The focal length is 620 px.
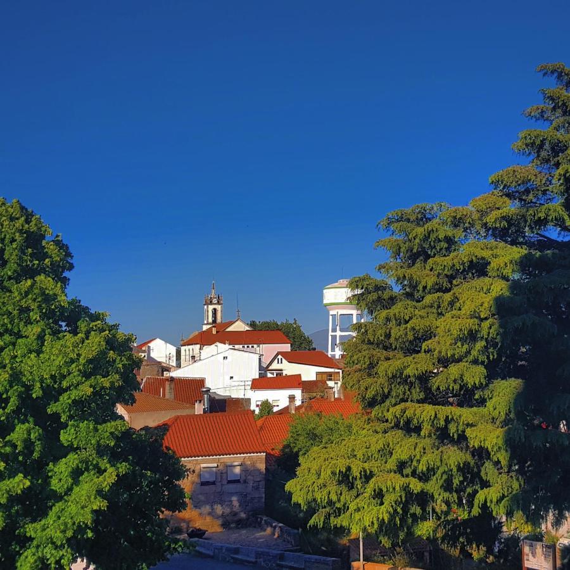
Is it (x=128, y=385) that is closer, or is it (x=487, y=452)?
(x=128, y=385)

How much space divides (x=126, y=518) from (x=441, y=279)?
9.48 meters

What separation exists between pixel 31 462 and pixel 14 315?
2679mm

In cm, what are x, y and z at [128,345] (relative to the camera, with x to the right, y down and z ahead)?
(-330, 127, 1297)

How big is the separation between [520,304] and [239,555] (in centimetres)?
1001

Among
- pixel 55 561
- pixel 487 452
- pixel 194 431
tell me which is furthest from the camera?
pixel 194 431

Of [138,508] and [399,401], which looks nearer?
[138,508]

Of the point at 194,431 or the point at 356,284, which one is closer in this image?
the point at 356,284

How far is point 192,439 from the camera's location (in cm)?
2192

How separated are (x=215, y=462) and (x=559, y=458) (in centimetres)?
1148

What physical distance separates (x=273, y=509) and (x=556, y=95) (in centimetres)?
1574

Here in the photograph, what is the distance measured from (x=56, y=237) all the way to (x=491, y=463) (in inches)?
437

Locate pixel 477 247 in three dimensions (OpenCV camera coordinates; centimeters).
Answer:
(474, -93, 1520)

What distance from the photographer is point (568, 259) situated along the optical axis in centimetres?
1402

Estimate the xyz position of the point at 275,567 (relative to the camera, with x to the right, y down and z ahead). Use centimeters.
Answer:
(-24, 730, 1594)

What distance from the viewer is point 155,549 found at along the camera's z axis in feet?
39.7

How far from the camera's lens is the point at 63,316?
39.7ft

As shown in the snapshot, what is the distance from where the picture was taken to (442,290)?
650 inches

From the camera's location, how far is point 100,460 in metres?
10.6

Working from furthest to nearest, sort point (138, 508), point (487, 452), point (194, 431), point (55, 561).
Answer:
point (194, 431)
point (487, 452)
point (138, 508)
point (55, 561)

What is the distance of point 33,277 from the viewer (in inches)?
486

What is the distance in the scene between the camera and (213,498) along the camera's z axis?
819 inches

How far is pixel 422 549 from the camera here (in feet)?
53.2
